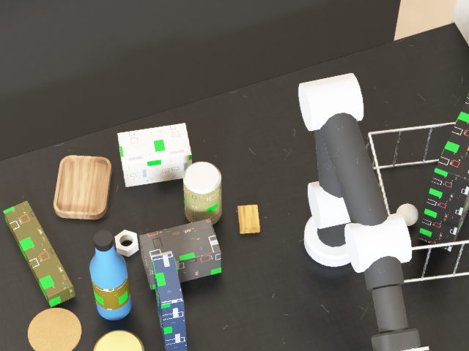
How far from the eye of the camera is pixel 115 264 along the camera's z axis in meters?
2.064

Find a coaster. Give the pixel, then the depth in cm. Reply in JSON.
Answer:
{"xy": [54, 330], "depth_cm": 218.0}

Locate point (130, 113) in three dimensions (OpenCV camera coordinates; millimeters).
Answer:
(-228, -136, 2827)

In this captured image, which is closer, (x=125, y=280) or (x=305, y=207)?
(x=125, y=280)

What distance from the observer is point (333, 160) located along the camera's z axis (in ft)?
6.686

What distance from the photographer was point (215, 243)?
2188mm

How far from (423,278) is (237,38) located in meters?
0.770

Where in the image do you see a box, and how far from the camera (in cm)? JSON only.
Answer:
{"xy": [39, 254], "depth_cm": 221.9}

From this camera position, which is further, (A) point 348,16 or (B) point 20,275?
(A) point 348,16

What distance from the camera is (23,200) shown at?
232.4cm

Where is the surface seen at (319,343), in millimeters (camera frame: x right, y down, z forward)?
(143, 285, 2173)

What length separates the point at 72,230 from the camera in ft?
7.515

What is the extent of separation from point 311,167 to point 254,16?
0.478 metres

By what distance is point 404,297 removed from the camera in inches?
87.39

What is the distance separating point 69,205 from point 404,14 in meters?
1.521

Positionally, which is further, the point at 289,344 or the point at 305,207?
the point at 305,207

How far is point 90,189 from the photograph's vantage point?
2334mm

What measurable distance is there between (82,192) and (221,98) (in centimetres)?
33.1

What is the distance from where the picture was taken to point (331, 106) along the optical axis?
2023 mm
